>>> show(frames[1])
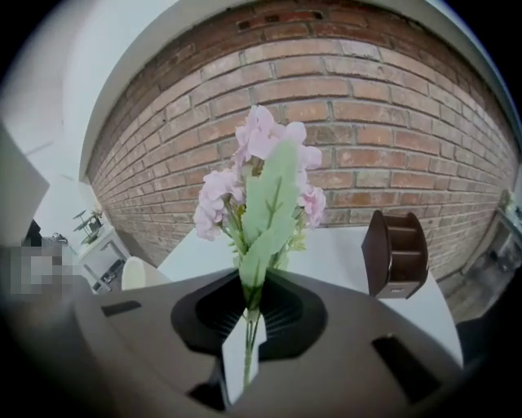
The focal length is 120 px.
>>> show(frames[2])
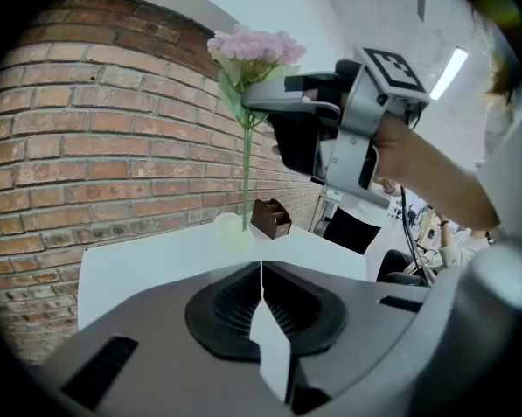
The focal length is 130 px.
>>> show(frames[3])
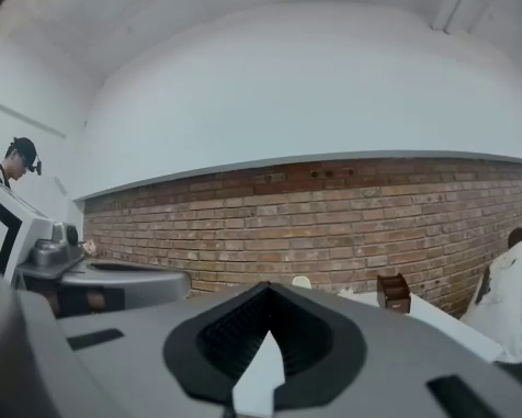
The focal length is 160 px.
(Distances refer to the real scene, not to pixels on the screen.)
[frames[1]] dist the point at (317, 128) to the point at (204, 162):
33.6 cm.
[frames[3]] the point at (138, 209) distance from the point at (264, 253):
98.4 cm.
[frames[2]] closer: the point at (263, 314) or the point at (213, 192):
The point at (263, 314).
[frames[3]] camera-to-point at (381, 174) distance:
73.0 cm.
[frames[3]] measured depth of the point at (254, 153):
75.6 cm.
